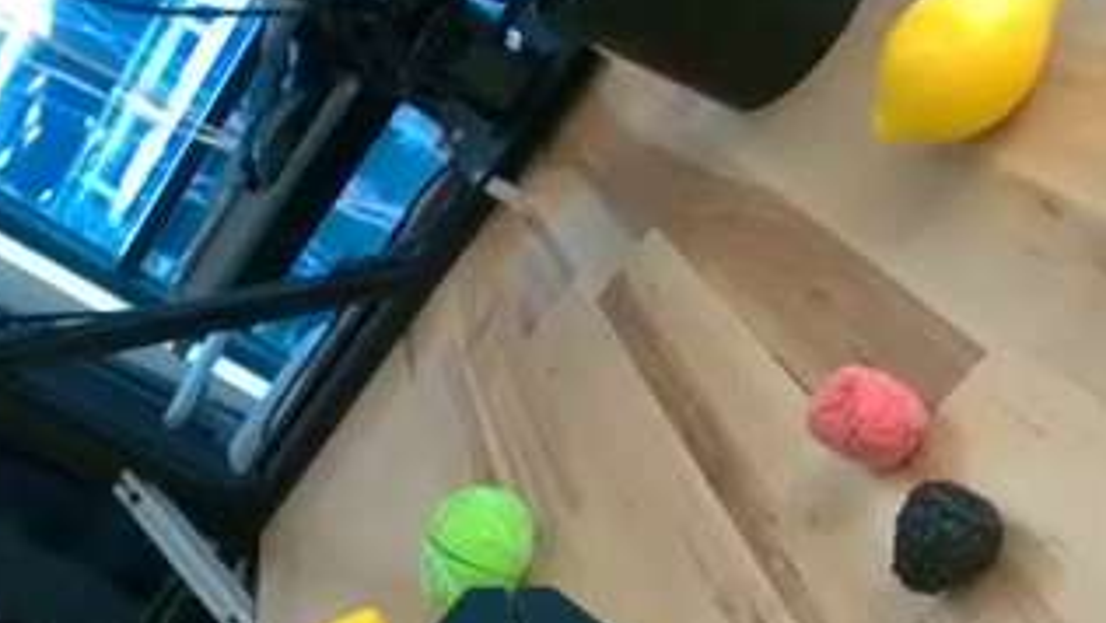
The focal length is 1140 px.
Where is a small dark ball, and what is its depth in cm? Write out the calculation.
Pixel: (946, 540)
Edge pixels: (937, 592), (958, 485)
Span in the image = sqrt((958 - 937)**2 + (592 - 485)**2) = 109 px
Real span ~ 2.6 cm
Depth = focal length * real span / span in the image = 1140 * 2.6 / 109 = 27.2 cm
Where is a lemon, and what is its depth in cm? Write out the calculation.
Pixel: (971, 36)
Edge pixels: (892, 29), (1040, 70)
Span in the image = sqrt((1040 - 892)**2 + (70 - 29)**2) = 154 px
Real span ~ 4.5 cm
Depth = focal length * real span / span in the image = 1140 * 4.5 / 154 = 33.3 cm
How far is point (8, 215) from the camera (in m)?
3.507
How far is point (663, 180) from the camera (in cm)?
54.4
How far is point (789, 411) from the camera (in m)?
0.368
